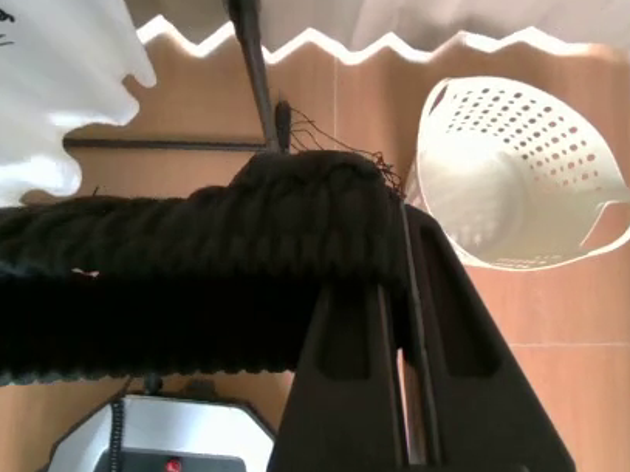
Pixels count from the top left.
**What's the distance to the surface at (530, 302) from the camera position? A rough figure will do.**
1.3 m.

**Distance of the surface at (222, 133) from the lens? A rough figure will do.**
1.3 m.

**How far away from the viewer does the surface at (404, 158) sit? A rough figure will do.**
1.3 m.

